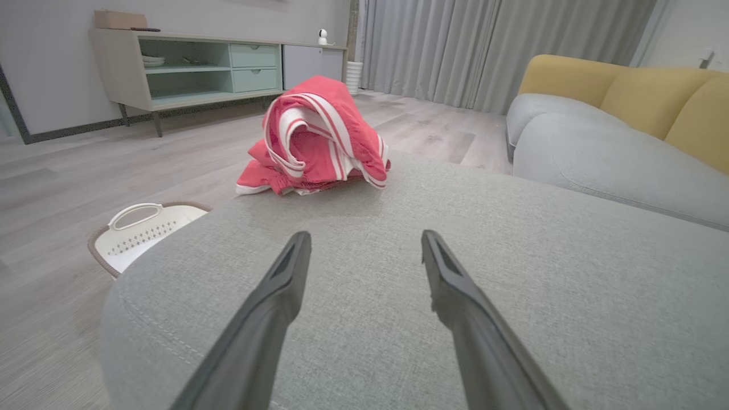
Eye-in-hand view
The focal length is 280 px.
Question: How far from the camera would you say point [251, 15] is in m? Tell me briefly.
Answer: 2.04 meters.

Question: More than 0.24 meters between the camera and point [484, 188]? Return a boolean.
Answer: True

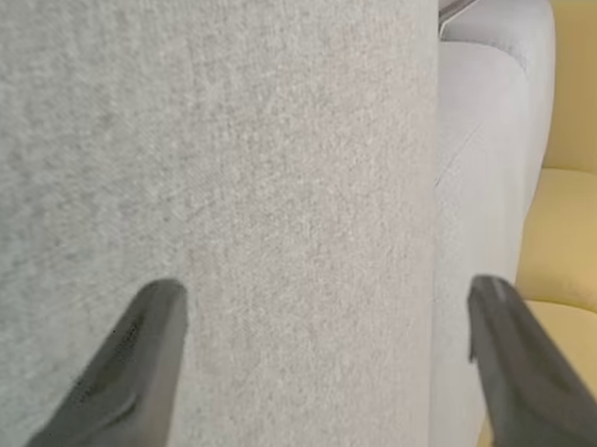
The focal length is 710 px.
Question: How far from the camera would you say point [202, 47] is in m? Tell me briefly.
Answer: 0.14 meters.

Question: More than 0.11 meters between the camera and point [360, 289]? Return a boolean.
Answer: True

